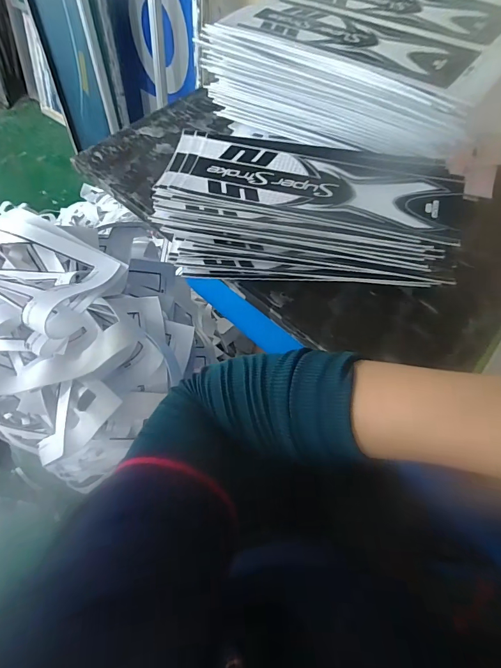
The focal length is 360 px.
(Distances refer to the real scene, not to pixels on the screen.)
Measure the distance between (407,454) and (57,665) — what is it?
1.169 metres

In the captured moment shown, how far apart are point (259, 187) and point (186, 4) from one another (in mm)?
1397

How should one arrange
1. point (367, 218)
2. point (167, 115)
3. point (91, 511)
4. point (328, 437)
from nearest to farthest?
point (328, 437)
point (367, 218)
point (167, 115)
point (91, 511)

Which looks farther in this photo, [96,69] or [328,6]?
[96,69]

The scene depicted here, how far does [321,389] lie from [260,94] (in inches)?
16.64

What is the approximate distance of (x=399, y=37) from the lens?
409 mm

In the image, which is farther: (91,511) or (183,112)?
(91,511)

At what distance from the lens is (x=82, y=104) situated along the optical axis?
1892 millimetres

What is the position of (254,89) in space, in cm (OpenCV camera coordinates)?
(0.5, -31.5, 46.2)

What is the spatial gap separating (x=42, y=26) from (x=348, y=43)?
209.8 cm

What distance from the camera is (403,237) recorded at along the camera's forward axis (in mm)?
328

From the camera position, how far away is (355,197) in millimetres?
350

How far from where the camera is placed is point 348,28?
0.421m

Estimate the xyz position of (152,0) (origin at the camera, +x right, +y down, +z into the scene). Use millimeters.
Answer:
(-349, -1185, 1274)

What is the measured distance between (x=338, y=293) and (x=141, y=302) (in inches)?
11.11

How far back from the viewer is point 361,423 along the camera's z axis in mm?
202

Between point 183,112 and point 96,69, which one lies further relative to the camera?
point 96,69

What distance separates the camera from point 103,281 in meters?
0.501

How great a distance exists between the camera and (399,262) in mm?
339

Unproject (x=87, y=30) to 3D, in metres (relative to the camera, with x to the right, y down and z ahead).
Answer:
(-0.672, -1.250, 1.474)

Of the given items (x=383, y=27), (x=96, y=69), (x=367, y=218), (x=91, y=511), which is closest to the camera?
(x=367, y=218)

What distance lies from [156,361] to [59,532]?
3.354 feet

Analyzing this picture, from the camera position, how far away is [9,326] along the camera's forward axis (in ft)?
1.616
